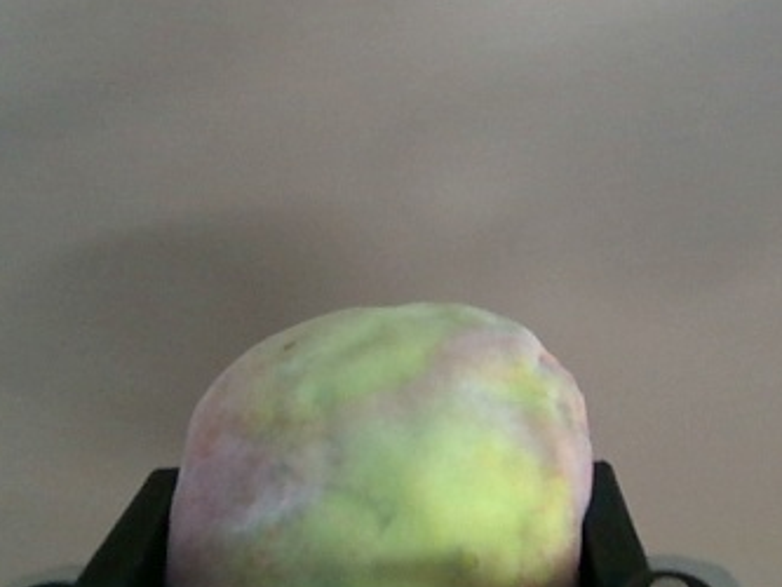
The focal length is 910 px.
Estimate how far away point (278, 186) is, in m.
0.261
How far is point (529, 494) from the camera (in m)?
0.128
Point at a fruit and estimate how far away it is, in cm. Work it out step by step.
Pixel: (383, 477)
Opposite edges: (172, 516), (581, 516)
Apparent size = 581 - 172 = 409 px
Actual size ≈ 6.0 cm
Depth = focal length * actual size / apparent size = 910 * 6.0 / 409 = 13.3 cm
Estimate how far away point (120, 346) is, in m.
0.271
